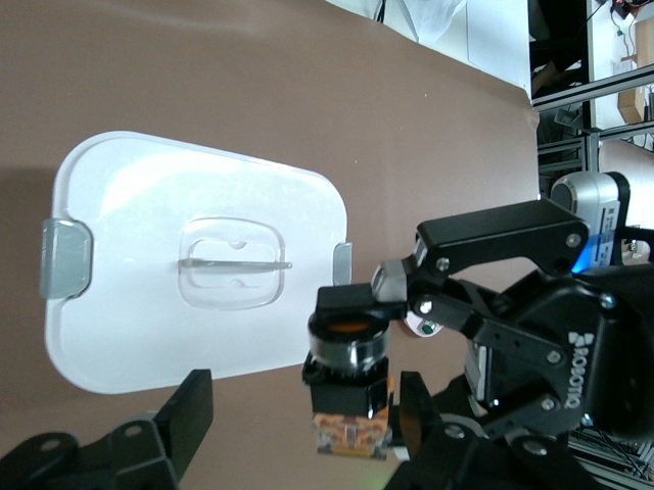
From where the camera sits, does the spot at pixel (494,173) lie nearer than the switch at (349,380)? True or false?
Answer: False.
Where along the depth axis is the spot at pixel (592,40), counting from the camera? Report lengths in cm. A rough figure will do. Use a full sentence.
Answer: From the lens, the spot at pixel (592,40) is about 175 cm away.
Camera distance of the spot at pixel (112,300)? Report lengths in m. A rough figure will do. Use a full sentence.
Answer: Along the camera's viewing axis, the spot at pixel (112,300) is 0.34 m out.
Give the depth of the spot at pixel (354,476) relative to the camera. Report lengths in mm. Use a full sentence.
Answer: From the viewpoint of this photo, the spot at pixel (354,476) is 740 mm away.
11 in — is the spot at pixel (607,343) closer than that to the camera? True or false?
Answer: True.
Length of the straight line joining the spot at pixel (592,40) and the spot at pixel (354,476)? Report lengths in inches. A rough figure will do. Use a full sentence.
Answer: Measured in 3D, the distance from the spot at pixel (592,40) to the spot at pixel (354,476) is 80 in.
